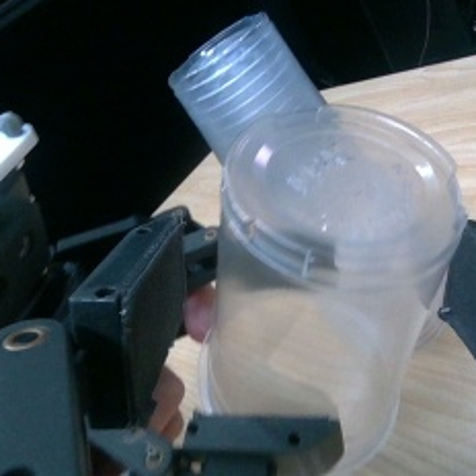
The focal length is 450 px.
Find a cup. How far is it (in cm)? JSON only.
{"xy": [241, 81], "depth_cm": 16.9}
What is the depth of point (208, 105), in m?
0.174
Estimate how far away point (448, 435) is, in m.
0.205
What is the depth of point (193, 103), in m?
0.175
